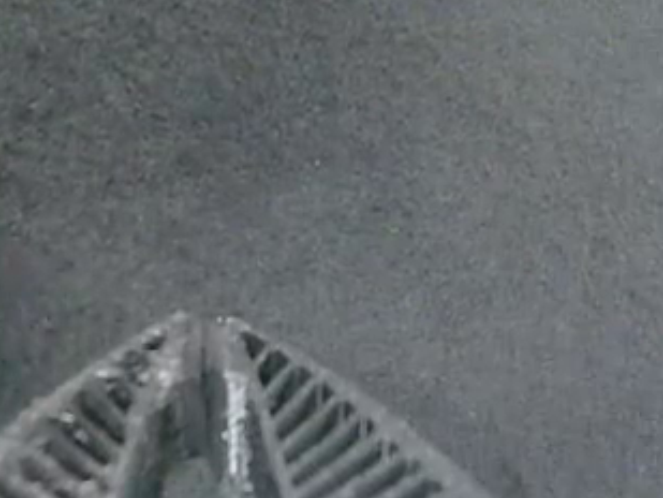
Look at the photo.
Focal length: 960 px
- the spot at (x=651, y=370) distance from viewpoint: 21.6 cm.
- the spot at (x=455, y=91) → the spot at (x=387, y=383) length: 7.5 cm.
- the spot at (x=455, y=91) depth value: 22.8 cm.
- less depth (the spot at (x=196, y=299) vs the spot at (x=541, y=119)): The spot at (x=196, y=299).
- line length the spot at (x=196, y=299) to the spot at (x=541, y=119): 9.8 cm.
- the spot at (x=537, y=125) vs the spot at (x=387, y=383) nearer: The spot at (x=387, y=383).
